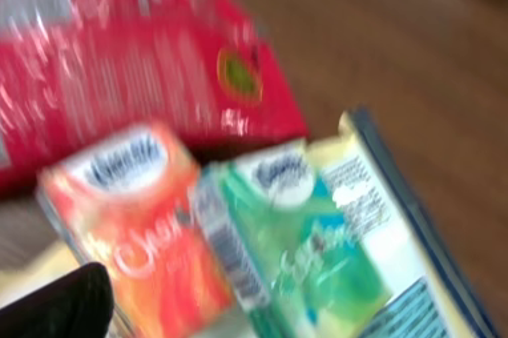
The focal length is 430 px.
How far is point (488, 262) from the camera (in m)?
0.250
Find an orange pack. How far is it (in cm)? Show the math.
Location: (113, 200)
Endpoints: (94, 146), (206, 324)
Apparent size = sqrt((206 - 94)^2 + (324 - 146)^2) = 210 px
True size: about 7.6 cm
Depth = focal length * true size / apparent size = 430 * 7.6 / 210 = 15.6 cm
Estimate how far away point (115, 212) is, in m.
0.147
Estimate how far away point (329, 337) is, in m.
0.143
